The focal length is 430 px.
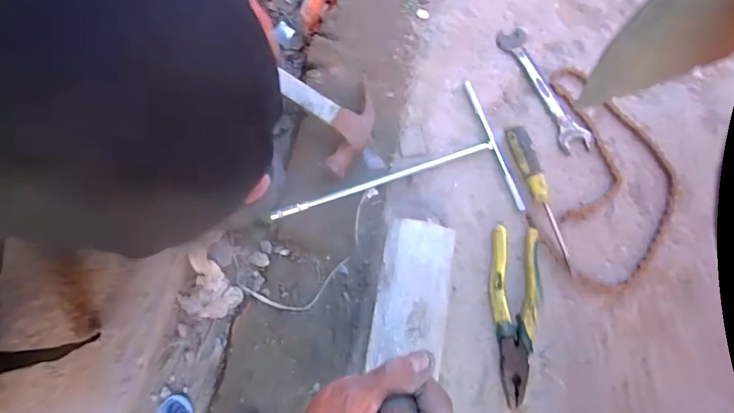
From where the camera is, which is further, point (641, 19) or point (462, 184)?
point (462, 184)

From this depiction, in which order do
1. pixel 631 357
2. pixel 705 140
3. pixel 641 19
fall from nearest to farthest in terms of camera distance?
1. pixel 641 19
2. pixel 631 357
3. pixel 705 140

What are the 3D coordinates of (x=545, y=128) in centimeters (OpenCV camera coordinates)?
(22.6, -9.9, 55.2)

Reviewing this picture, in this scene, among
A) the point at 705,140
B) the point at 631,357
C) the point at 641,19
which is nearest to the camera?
the point at 641,19

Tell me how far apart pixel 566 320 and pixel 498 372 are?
99 mm

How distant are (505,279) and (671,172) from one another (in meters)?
0.250

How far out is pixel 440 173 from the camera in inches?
21.45

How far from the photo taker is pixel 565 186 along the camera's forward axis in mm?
535

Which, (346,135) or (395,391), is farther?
(346,135)

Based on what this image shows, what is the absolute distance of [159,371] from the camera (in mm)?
512

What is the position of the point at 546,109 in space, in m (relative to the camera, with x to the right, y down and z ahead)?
(0.230, -0.124, 0.556)

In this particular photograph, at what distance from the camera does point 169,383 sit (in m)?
0.510

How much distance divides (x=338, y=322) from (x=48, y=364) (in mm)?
334

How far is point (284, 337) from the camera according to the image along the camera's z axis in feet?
1.684

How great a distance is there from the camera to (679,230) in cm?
51.2

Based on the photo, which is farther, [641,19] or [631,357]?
[631,357]

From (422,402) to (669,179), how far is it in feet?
1.430

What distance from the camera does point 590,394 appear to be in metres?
0.478

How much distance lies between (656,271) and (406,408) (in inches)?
14.99

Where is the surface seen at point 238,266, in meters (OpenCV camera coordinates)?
(-0.161, 0.075, 0.547)

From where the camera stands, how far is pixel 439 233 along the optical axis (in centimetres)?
47.5

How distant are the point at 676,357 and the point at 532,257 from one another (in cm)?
18.7

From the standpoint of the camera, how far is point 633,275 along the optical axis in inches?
19.73
